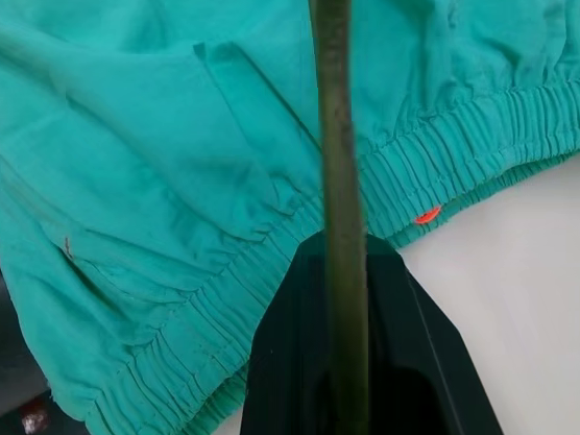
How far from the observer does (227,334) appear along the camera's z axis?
0.352ft

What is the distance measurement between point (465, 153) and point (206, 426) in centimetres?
10.6

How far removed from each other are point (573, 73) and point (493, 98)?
0.03 meters

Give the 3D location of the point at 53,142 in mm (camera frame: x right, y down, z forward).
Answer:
(-65, -21, 112)

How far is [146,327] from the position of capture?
0.11 meters

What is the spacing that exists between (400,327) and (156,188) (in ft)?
0.24

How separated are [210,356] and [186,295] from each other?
0.02 m

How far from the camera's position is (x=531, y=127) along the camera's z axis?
128 mm

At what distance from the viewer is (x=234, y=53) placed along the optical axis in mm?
114

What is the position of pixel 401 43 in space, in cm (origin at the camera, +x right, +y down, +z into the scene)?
(3.3, -5.2, 12.0)

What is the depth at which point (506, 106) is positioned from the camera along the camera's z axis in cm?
12.6

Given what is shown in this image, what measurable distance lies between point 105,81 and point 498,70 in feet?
0.38

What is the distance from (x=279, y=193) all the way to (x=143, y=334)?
5.2cm

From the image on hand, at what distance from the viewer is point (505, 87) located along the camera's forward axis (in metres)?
0.13

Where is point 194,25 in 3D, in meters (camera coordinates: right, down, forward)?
(-0.028, -0.057, 0.119)

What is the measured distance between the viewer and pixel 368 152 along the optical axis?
121 mm

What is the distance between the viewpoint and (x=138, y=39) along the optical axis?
0.385 feet

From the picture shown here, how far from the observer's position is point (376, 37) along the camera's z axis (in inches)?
4.78
